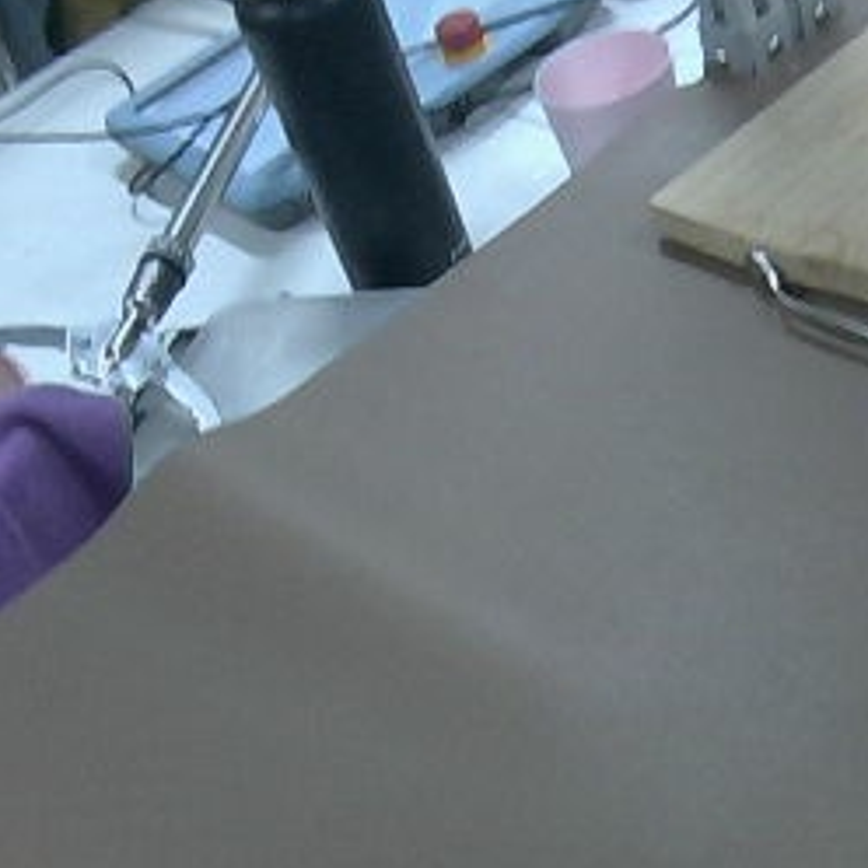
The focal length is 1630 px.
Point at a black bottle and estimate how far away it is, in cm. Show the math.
Location: (313, 12)
Edge pixels: (269, 102), (396, 53)
Apparent size = sqrt((396 - 269)**2 + (102 - 53)**2) = 136 px
True size ~ 6.8 cm
Depth = focal length * true size / apparent size = 1630 * 6.8 / 136 = 81.5 cm
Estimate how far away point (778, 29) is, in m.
0.758
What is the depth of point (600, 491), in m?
0.602
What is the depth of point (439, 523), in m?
0.613
